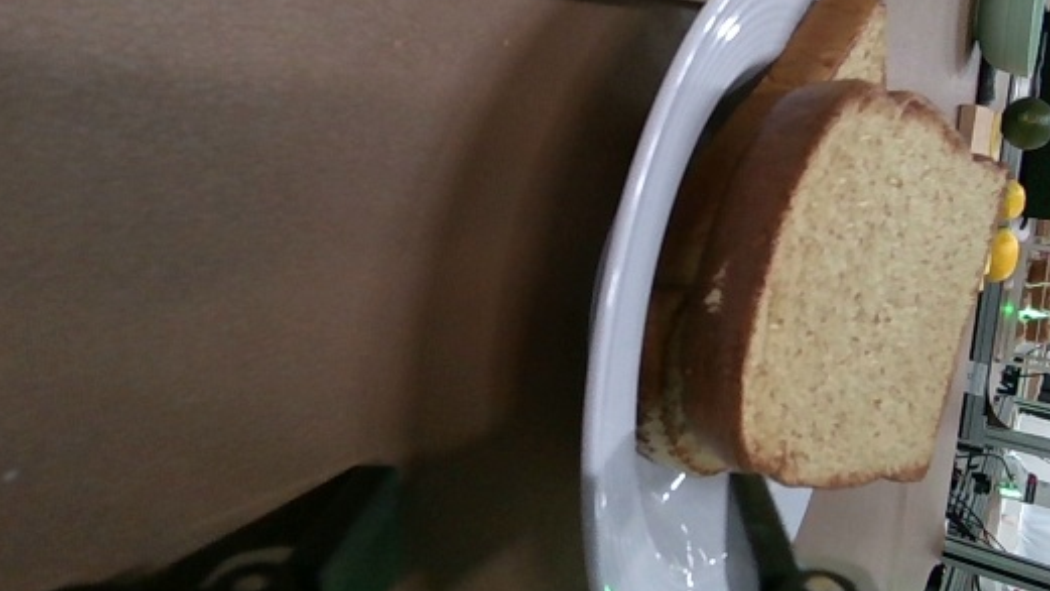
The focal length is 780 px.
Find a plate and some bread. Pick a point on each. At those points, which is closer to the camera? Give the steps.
Plate: at (670, 567), depth ≈ 21.9 cm
Bread: at (817, 331), depth ≈ 19.5 cm
Compare the depths: 19.5 < 21.9
Closer to the camera: bread
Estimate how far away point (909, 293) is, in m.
0.23
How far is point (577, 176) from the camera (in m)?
0.20
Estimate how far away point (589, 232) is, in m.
0.20
